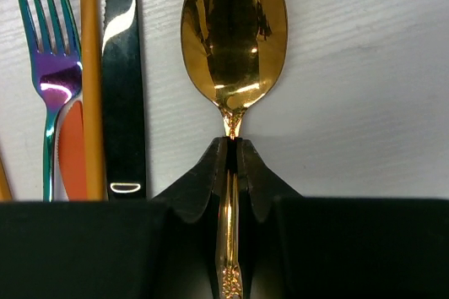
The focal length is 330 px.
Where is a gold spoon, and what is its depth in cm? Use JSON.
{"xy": [233, 34], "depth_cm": 13.1}
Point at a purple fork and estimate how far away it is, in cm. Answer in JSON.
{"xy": [57, 67], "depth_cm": 14.7}
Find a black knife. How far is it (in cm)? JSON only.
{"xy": [122, 106], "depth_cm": 14.9}
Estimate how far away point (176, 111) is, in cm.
15.1
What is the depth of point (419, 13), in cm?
14.3
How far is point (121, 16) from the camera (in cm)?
14.3
